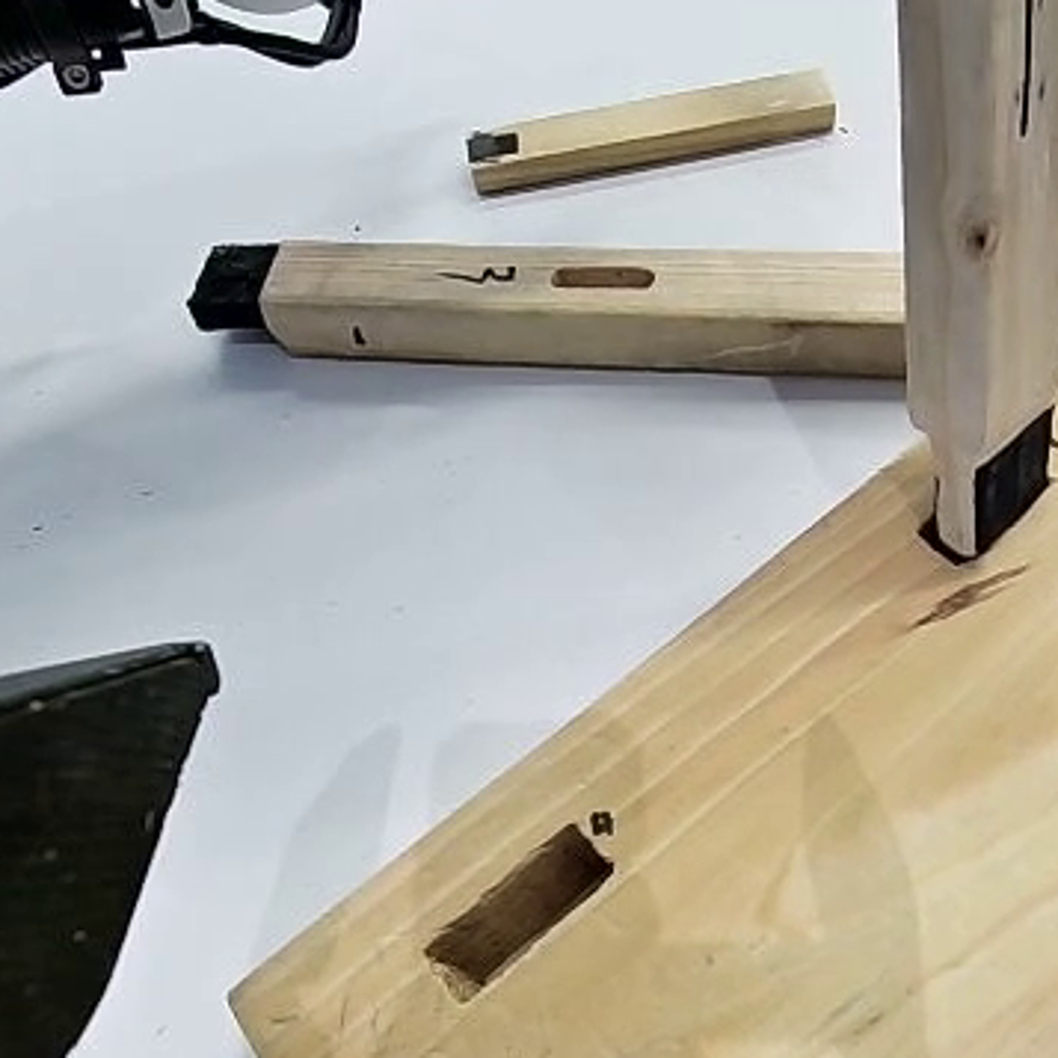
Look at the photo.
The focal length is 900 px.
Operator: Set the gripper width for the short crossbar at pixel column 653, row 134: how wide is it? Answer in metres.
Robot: 0.028m
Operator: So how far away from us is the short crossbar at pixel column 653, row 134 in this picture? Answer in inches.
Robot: 12.8in
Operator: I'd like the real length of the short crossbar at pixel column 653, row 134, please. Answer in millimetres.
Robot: 134mm
